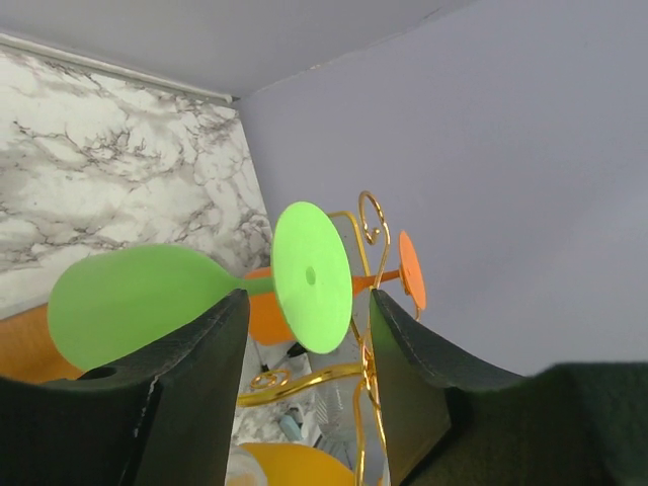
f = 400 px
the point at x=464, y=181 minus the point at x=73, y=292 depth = 48.5 cm
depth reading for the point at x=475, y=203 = 72.9 cm
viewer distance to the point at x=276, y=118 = 84.0 cm
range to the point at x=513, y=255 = 72.1 cm
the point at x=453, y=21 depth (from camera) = 68.8 cm
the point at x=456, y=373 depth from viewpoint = 7.3 cm
